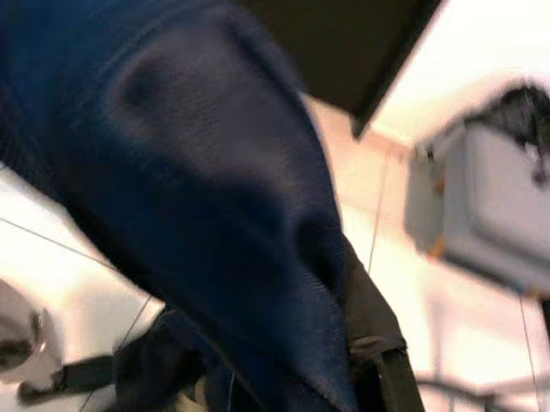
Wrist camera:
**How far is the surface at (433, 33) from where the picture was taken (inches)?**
40.3

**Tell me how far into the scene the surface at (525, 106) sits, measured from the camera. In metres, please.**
0.974

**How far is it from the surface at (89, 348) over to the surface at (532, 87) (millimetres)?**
1338

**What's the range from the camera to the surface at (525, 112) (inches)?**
38.2

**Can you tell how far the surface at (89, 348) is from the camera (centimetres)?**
77.4

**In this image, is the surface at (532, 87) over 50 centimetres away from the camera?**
Yep

